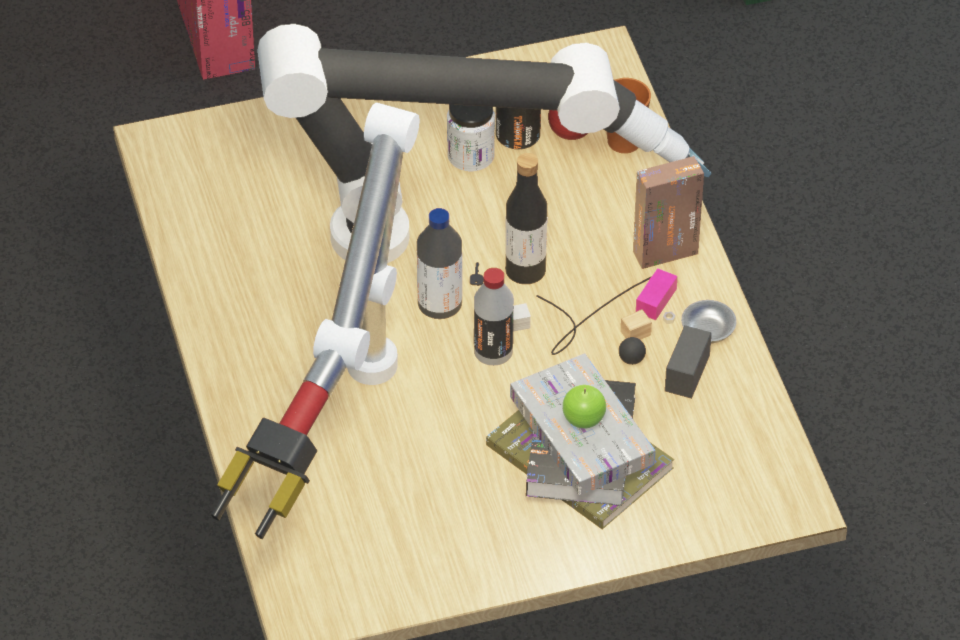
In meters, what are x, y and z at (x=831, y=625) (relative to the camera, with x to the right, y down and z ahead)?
(0.553, 0.480, 5.694)

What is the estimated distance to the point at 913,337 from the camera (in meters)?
6.090

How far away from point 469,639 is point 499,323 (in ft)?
2.443

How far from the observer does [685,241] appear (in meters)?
5.298

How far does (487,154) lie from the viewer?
5420 mm

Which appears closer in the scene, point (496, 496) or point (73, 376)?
point (496, 496)

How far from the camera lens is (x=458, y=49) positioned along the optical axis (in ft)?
21.459

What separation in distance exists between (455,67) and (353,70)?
15.7 centimetres

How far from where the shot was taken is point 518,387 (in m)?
5.052

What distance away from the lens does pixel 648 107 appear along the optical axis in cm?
541.1

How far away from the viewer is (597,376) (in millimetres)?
5065

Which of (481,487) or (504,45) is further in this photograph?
(504,45)

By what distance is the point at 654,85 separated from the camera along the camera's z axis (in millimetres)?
6482

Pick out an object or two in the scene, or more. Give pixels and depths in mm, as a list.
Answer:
- block [636, 325]: 5197 mm

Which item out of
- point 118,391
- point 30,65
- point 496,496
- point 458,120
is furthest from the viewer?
point 30,65

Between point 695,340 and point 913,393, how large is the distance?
95.8 cm

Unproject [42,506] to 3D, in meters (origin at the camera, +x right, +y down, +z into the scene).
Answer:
(-0.707, 0.301, 5.847)

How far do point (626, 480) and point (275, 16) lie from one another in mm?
1844
